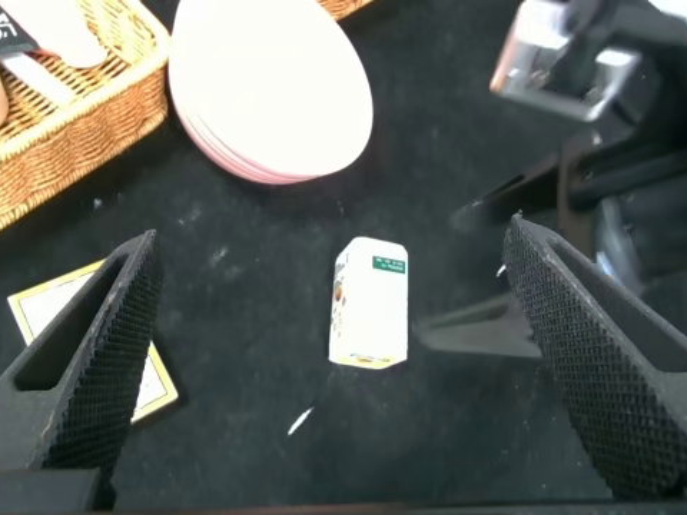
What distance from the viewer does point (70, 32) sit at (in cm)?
29.8

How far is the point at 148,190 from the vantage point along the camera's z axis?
1.036ft

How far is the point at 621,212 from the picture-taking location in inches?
7.91

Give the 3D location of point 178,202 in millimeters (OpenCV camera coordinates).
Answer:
(-119, -40, 321)

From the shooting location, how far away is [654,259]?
200 mm

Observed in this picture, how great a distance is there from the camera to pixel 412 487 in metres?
0.306

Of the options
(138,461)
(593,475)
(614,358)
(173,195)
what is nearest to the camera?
(614,358)

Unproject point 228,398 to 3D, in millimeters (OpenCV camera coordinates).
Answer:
(-73, 89, 286)

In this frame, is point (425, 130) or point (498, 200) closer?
point (498, 200)

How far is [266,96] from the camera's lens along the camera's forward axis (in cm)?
31.5

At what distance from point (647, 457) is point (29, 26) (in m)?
0.376

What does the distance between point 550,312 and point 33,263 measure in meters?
0.292

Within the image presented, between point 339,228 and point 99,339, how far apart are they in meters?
0.286

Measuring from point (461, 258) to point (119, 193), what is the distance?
10.58 inches

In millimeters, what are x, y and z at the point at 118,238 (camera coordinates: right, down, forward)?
(-152, -13, 296)

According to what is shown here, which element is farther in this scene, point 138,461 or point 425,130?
point 425,130

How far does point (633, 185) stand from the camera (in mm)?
197

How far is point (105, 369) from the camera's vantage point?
3.22 inches

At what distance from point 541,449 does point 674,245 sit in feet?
0.689

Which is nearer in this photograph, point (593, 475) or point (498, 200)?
point (498, 200)

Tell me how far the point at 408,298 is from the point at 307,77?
0.596 ft

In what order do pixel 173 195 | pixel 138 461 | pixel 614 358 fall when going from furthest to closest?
pixel 173 195
pixel 138 461
pixel 614 358

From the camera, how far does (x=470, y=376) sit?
1.154 ft
